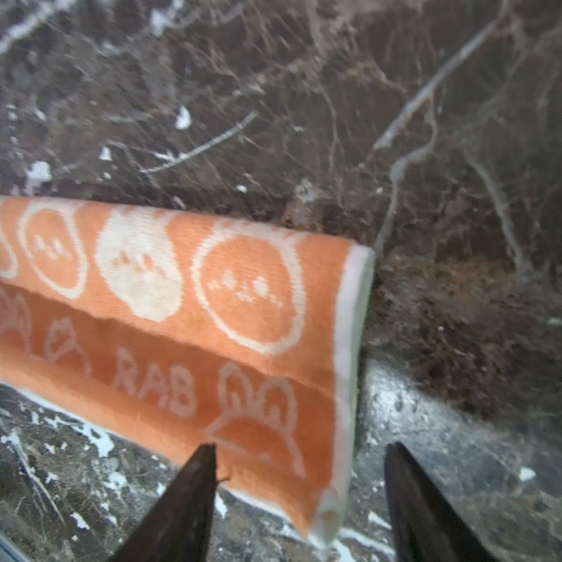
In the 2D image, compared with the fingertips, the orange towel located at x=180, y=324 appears higher.
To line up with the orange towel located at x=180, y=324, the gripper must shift left.
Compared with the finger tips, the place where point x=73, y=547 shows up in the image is lower.
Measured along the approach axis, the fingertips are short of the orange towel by 55 mm.
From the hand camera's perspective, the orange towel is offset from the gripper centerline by 10 mm up.
